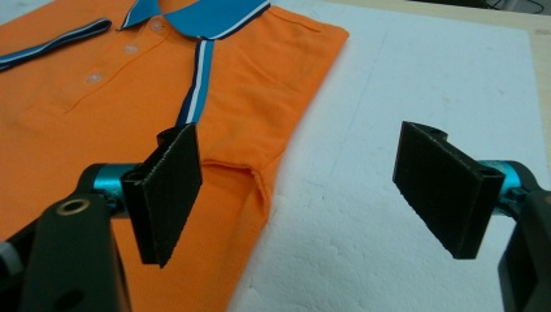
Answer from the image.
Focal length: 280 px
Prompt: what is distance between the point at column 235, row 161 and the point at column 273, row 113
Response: The distance separating the point at column 235, row 161 and the point at column 273, row 113 is roughly 0.052 meters.

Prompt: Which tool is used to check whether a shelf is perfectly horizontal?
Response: A spirit level

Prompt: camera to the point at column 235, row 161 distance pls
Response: The point at column 235, row 161 sits 0.173 meters from the camera.

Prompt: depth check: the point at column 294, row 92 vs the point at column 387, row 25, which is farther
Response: Ranking the point at column 294, row 92 and the point at column 387, row 25 by depth, the farther comes out as the point at column 387, row 25.

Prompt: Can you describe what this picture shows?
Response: Two black gripper fingers are held open above a bright shirt with contrasting trim, which is spread out on a pale surface.

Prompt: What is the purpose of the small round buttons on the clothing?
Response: They are used to fasten the front opening closed.

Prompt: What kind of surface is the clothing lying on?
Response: It is lying on a flat white board that looks like foam.

